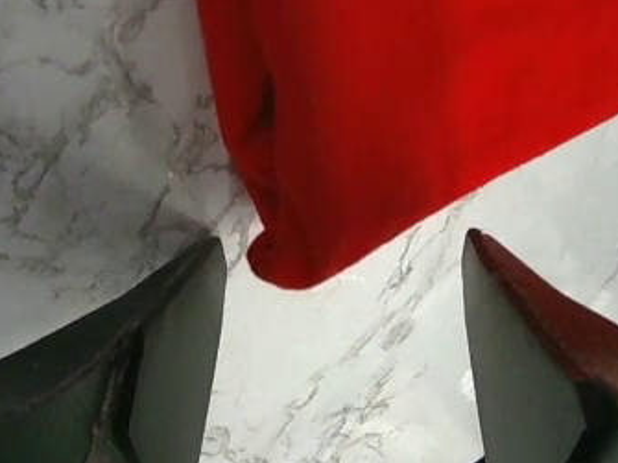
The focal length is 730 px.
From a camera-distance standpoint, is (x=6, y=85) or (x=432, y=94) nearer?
(x=6, y=85)

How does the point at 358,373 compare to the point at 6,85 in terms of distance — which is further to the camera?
the point at 358,373

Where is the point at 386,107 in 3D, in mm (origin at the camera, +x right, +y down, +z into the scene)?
(14, -22, 127)

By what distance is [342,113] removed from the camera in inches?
4.75

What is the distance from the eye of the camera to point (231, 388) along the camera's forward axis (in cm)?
19.5

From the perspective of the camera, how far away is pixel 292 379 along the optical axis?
0.211 m

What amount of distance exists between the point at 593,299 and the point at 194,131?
0.844 feet

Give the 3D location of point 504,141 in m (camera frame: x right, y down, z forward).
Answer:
(0.043, -0.020, 0.156)

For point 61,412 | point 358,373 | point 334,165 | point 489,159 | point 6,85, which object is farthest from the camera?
point 358,373

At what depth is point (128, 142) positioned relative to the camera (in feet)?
0.405

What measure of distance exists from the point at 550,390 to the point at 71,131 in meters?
0.080

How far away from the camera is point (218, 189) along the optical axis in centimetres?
14.3

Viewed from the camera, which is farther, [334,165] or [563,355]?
[334,165]

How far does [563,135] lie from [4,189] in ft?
0.406

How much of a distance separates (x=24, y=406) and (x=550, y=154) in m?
0.182

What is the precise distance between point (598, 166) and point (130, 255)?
0.553ft

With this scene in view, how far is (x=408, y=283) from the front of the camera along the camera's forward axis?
214 millimetres

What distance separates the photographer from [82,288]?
14.0 centimetres

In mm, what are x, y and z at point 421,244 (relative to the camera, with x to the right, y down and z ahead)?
(32, 3, 204)

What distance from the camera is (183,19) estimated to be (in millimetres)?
113

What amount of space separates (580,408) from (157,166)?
0.084 metres

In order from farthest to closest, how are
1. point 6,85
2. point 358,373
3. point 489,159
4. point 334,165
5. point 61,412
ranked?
point 358,373 > point 489,159 > point 334,165 > point 6,85 > point 61,412

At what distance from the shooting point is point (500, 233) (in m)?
0.229
